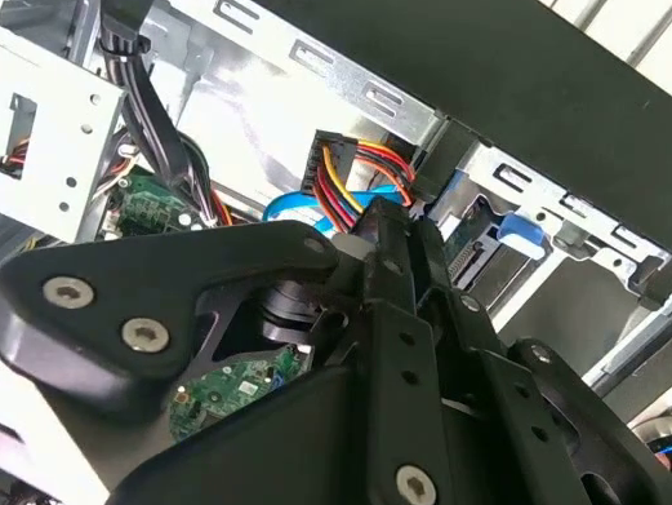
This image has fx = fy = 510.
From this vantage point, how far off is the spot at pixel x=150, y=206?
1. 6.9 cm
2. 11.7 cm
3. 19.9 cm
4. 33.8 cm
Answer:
4
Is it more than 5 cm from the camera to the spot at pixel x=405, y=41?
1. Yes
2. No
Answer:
1
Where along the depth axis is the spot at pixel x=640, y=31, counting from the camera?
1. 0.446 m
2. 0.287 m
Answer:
2
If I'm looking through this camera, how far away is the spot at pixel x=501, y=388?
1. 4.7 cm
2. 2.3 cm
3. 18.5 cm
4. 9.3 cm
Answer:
4
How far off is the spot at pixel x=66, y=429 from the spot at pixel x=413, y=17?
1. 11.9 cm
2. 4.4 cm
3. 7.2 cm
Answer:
1
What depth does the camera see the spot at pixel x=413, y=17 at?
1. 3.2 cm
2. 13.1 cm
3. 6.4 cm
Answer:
2
